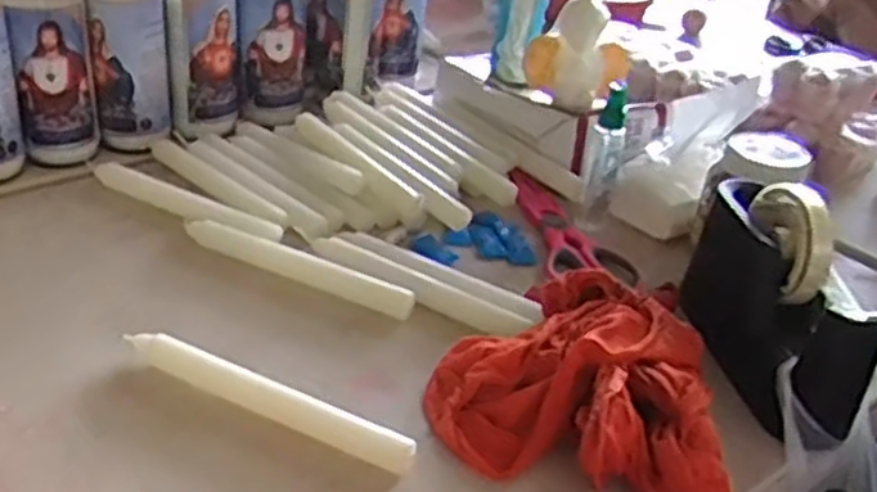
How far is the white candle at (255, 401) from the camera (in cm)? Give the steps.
Opposite edges: (124, 335), (415, 461)
Actual size ~ 20.3 cm
Size in the image = sqrt((415 - 124)**2 + (461 - 335)**2) = 317 px
Focal length ~ 900 px
Depth = focal length * actual size / size in the image = 900 * 20.3 / 317 = 57.6 cm
